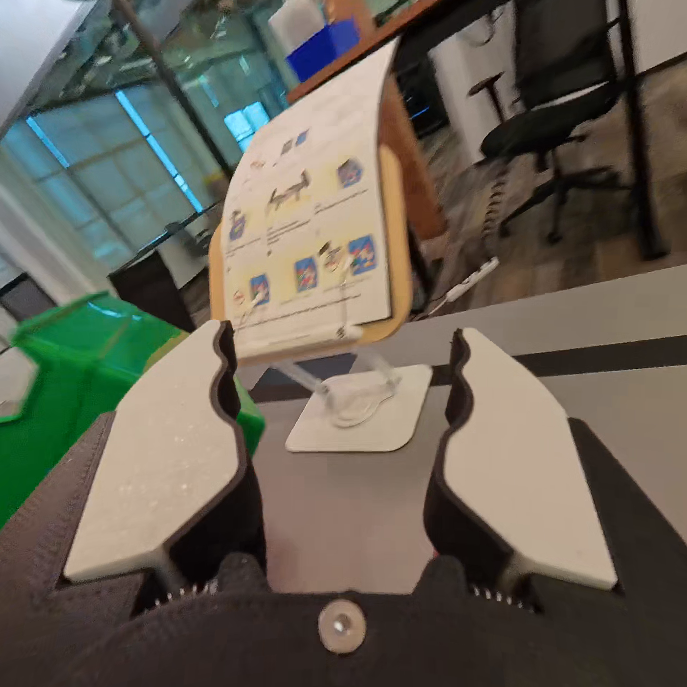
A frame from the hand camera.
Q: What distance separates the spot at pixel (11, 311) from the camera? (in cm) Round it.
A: approximately 178 centimeters
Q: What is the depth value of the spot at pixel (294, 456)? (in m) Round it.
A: approximately 0.60 meters
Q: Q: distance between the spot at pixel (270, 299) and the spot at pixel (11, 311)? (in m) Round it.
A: approximately 1.88 meters
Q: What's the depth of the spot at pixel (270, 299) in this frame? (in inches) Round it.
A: approximately 22 inches
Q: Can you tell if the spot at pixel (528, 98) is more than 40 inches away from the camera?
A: yep
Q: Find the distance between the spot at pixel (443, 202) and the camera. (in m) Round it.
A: approximately 3.46 meters
